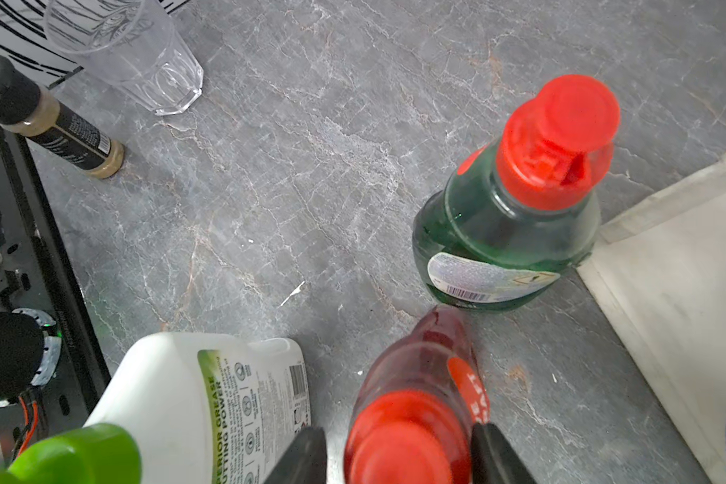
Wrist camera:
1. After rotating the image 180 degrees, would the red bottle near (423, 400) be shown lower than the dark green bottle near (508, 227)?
No.
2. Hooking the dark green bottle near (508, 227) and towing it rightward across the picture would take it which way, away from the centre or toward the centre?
Away from the centre.
